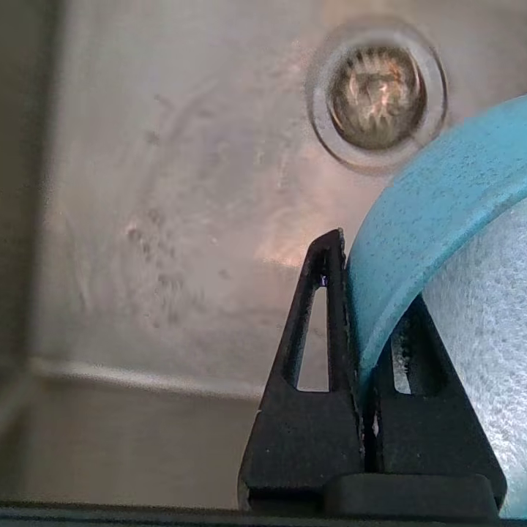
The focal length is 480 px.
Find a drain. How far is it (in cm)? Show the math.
Pixel: (376, 92)
Edges: (319, 139), (429, 47)
Span in pixels = sqrt((429 - 319)**2 + (139 - 47)**2) = 143 px
Actual span ~ 11.8 cm
Distance = focal length * actual span / span in pixels = 480 * 11.8 / 143 = 39.6 cm
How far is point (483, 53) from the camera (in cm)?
39.8
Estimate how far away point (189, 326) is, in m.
0.405
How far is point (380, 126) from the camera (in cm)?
40.0
